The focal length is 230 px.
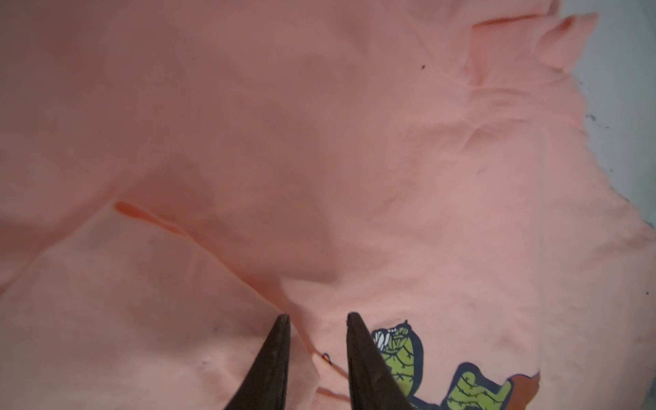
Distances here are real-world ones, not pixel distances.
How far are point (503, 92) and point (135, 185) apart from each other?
6.89 inches

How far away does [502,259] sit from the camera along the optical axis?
0.151m

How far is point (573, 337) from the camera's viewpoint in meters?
0.199

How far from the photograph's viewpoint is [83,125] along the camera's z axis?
0.244ft

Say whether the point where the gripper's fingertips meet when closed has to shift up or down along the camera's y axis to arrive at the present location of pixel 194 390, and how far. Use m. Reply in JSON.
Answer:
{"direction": "down", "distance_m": 0.025}

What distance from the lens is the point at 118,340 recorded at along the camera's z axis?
0.084m

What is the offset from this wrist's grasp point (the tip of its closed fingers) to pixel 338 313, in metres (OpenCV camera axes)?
(0.010, 0.004, 0.023)

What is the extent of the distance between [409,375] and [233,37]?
0.186 meters

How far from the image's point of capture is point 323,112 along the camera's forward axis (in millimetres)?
100

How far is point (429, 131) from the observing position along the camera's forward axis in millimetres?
119

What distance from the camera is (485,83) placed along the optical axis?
123 mm

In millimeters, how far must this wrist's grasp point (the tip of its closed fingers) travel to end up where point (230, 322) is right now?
37

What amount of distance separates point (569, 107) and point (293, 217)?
6.62 inches

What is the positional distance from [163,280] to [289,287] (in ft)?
0.163

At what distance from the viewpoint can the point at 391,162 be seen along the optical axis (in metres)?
0.114

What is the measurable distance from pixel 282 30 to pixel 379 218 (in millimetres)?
88

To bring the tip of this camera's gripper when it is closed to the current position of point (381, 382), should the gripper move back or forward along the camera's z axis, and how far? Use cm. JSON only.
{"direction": "back", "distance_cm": 3.1}

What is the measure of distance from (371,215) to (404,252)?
29 millimetres

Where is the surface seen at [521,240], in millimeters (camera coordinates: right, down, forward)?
(136, 27, 155)

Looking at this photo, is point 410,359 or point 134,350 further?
point 410,359

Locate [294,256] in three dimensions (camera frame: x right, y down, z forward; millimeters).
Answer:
(-12, 25, 105)

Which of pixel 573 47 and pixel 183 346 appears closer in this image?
pixel 183 346

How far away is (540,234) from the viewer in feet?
0.532

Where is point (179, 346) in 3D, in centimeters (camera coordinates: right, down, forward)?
(-5.6, 5.5, 9.1)
